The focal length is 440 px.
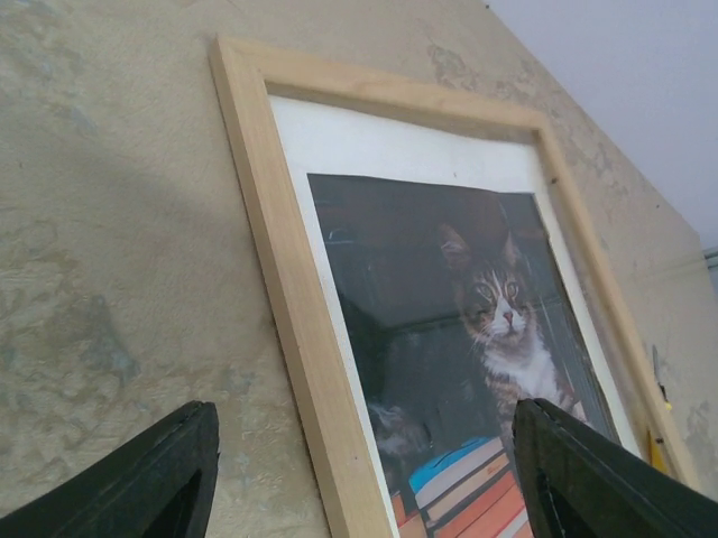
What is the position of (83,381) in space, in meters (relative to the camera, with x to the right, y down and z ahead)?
(-0.100, 0.040, 0.157)

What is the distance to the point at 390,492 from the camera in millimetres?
215

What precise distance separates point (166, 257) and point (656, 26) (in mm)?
598

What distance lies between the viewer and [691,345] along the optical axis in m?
0.56

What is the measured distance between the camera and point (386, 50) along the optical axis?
1.147ft

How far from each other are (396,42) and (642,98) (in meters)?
0.41

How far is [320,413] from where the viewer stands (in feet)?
0.65

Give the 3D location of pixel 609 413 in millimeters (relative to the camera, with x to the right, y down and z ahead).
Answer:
(214, 123, 374)

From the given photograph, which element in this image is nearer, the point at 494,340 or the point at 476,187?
the point at 494,340

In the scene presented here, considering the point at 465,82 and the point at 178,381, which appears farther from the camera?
the point at 465,82

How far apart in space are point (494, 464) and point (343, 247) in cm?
16.1

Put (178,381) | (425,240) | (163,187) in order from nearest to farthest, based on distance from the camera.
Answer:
(178,381), (163,187), (425,240)

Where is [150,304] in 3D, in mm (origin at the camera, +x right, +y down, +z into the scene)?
(-86, 14, 180)

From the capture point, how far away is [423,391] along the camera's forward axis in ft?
0.82

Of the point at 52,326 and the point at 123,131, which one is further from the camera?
the point at 123,131

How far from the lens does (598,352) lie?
39.9cm

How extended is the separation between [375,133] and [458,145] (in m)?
0.10

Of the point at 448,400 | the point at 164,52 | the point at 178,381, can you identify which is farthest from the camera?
the point at 448,400

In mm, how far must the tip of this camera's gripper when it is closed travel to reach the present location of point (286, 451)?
114

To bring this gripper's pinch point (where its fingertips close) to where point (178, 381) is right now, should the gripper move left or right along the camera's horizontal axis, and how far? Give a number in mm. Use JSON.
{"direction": "left", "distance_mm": 75}

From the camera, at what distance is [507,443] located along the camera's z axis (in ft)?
0.92

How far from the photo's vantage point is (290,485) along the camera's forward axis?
19.0 centimetres

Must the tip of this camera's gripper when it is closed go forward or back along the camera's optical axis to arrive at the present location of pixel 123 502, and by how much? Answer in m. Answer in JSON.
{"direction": "back", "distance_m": 0.035}

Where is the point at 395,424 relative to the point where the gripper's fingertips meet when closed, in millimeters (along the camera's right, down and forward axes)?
(17, 47, 135)

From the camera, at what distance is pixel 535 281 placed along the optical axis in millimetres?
367

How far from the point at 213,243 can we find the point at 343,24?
21.8 centimetres

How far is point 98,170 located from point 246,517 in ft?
0.51
